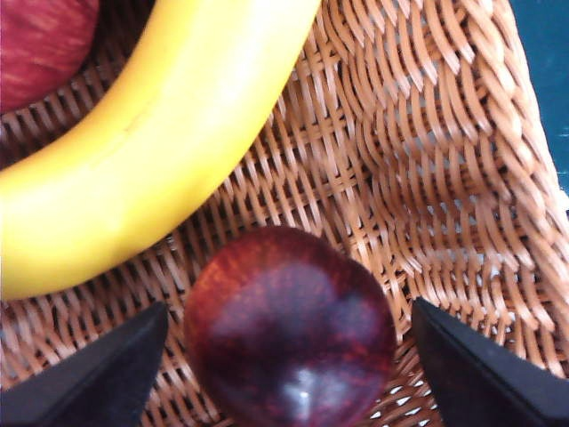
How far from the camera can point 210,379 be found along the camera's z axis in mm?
103

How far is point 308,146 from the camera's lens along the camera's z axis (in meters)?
0.161

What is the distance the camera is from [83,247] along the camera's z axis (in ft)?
0.366

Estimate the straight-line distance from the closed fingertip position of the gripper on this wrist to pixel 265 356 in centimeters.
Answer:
2.7

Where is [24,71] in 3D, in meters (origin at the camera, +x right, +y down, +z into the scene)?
(-0.068, -0.036, 0.103)

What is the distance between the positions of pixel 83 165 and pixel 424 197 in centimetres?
10.6

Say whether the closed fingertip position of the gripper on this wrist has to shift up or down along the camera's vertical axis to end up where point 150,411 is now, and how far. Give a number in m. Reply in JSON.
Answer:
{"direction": "down", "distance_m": 0.048}

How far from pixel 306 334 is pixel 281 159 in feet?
0.267

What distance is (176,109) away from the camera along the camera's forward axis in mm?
106

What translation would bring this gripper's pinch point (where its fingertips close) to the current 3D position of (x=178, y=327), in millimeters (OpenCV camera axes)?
(-45, 15, 34)

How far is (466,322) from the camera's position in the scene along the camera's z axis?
14.2 cm

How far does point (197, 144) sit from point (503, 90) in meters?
0.082

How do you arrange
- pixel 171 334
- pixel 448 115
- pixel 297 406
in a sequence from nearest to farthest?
pixel 297 406 < pixel 448 115 < pixel 171 334

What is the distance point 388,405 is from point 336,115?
0.110 m

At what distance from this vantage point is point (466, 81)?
11.0 centimetres

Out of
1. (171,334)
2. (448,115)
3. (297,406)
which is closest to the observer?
(297,406)

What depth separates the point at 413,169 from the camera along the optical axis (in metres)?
0.137

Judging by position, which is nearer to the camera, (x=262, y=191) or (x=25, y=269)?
(x=25, y=269)

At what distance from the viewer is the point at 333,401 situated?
9.8 centimetres

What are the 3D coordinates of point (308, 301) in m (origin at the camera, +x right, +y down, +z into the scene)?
(0.004, 0.022, 0.100)

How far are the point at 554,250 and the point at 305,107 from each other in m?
0.096

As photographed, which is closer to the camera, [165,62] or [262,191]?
[165,62]

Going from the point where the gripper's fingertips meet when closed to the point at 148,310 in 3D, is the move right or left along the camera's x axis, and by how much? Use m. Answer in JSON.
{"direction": "left", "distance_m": 0.041}

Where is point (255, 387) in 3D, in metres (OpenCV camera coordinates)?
(-0.009, 0.042, 0.098)

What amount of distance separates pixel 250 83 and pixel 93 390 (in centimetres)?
8.0

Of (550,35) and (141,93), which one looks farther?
(550,35)

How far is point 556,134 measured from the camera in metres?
0.172
